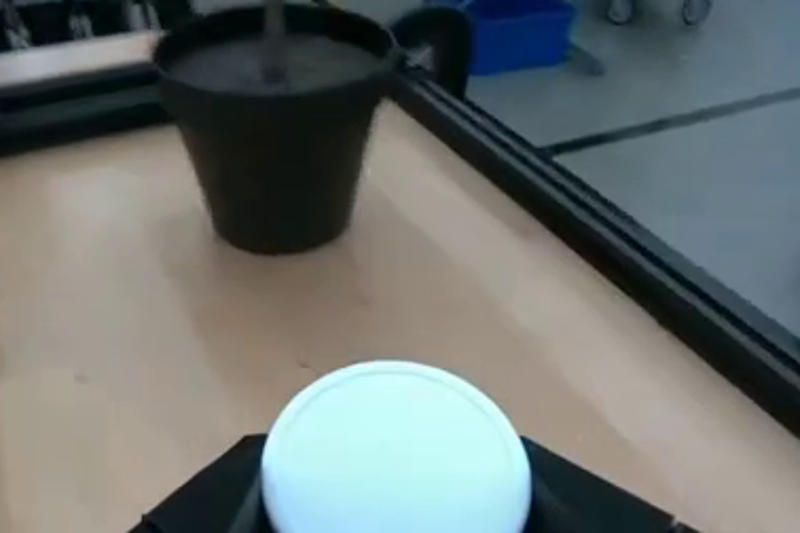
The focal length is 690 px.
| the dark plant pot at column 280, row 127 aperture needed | 9.0 cm |
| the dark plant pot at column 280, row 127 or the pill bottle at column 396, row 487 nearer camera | The pill bottle |
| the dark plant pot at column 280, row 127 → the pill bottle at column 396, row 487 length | 24.8 cm |
